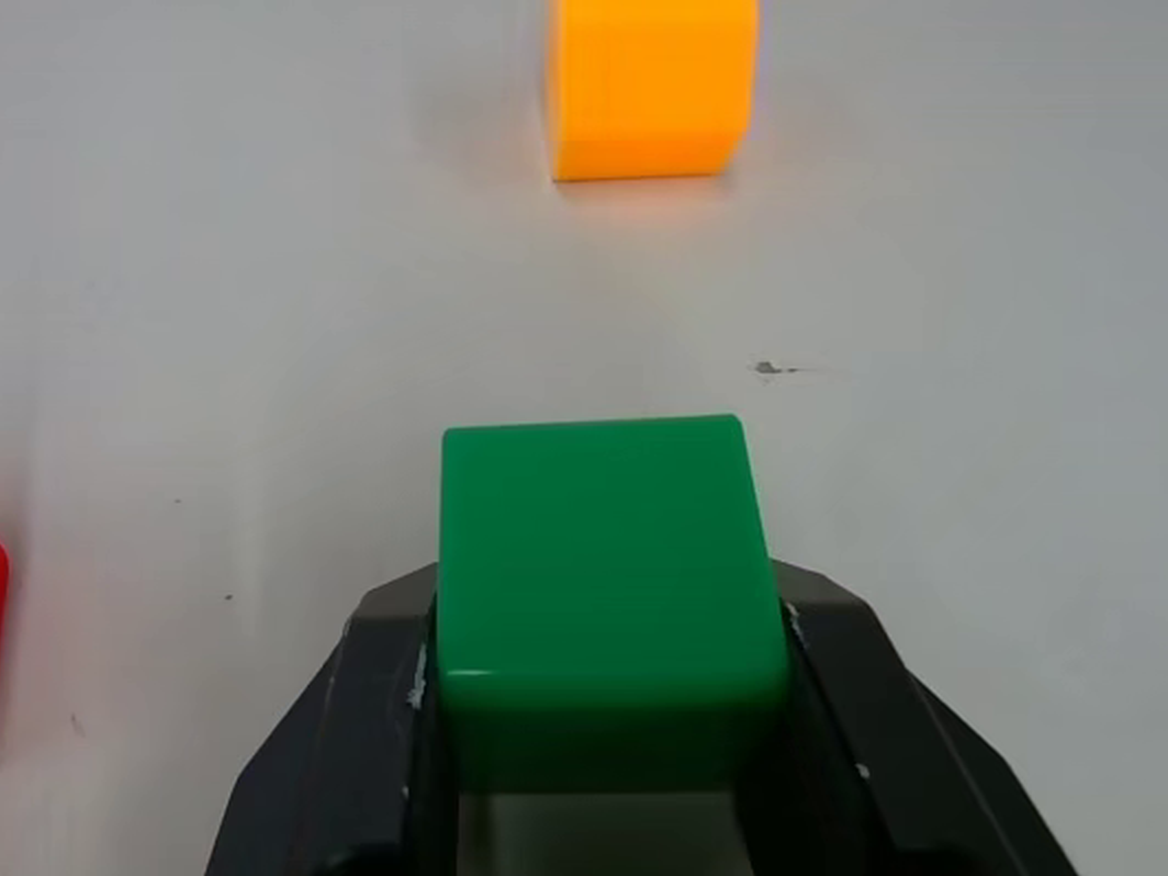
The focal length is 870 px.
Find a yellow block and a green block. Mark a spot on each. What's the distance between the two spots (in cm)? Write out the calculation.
Yellow block: at (648, 75), depth ≈ 13.5 cm
Green block: at (615, 659), depth ≈ 6.9 cm
Gap in the image plane ≈ 8.2 cm
Depth gap = 13.5 - 6.9 = 6.6 cm
Straight-line distance = √(gap in the image plane² + depth gap²) = √(8.2² + 6.6²) = 10.5 cm
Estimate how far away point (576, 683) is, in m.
0.07
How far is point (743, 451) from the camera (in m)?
0.08
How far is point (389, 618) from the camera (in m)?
0.07
